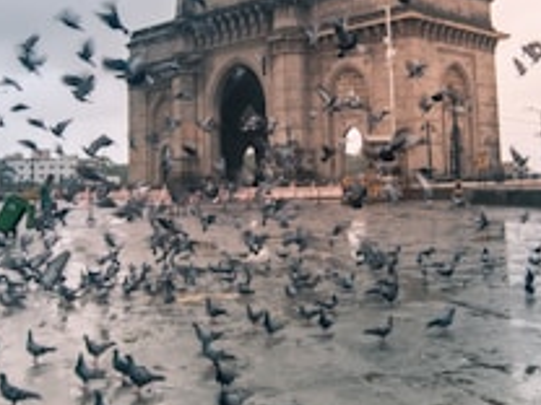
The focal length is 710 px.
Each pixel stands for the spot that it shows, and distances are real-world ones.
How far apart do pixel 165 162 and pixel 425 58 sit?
66.4 feet

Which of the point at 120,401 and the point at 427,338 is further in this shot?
the point at 427,338

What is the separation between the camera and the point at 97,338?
329 inches

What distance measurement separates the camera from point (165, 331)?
28.3ft

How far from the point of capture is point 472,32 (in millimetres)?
48005

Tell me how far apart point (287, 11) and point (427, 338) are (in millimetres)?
44046

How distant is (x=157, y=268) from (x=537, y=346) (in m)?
8.52

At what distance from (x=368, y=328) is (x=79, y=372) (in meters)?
3.30

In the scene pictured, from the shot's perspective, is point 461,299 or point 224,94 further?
point 224,94

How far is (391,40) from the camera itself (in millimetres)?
42961

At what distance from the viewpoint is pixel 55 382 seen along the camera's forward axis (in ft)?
21.7

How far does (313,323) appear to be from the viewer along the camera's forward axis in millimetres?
8810

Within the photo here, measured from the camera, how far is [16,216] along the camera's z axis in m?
18.0

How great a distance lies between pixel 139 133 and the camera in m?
63.0

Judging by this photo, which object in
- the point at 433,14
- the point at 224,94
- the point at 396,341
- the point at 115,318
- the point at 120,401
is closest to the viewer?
the point at 120,401

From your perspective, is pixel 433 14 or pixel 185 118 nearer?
pixel 433 14

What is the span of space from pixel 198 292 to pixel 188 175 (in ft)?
146

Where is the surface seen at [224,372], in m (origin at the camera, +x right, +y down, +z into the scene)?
(-0.34, 1.28, 5.76)

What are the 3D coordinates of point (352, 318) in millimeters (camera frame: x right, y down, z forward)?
(1019, 1375, 8986)

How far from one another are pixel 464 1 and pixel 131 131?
31551 millimetres

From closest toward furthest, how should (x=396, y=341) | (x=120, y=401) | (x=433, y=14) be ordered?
(x=120, y=401) < (x=396, y=341) < (x=433, y=14)

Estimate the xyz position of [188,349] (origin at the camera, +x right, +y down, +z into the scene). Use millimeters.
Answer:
(-844, 1483, 7722)

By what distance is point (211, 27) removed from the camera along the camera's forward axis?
53.2 meters
